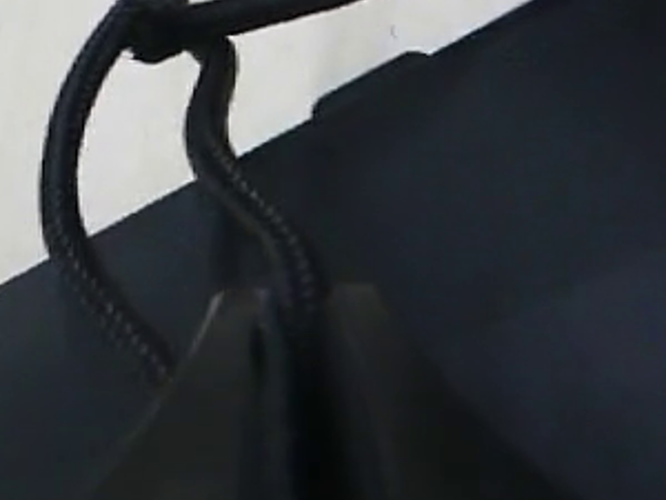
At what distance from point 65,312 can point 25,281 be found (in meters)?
0.02

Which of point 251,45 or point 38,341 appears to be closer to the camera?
point 38,341

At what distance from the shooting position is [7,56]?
383 mm

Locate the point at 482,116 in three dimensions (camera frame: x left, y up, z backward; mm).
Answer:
(-30, 27, -221)

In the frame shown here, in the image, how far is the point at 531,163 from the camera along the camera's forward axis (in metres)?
0.21

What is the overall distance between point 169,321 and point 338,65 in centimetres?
11.7

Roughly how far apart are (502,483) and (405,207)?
142 millimetres

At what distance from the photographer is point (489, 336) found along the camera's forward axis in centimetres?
20.4

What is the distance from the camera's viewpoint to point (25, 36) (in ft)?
1.26

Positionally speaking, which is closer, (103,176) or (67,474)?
(67,474)

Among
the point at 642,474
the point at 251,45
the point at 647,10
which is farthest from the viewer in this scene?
the point at 251,45

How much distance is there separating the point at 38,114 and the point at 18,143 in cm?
1.2

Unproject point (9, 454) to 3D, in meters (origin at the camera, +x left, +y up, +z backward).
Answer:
(0.069, -0.043, -0.238)

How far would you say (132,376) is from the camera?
23.1cm

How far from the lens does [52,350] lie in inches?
9.56

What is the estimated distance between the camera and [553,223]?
20.7cm

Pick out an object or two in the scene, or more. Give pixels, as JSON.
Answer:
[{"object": "small knot", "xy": [174, 30]}]

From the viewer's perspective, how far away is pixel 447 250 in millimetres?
213
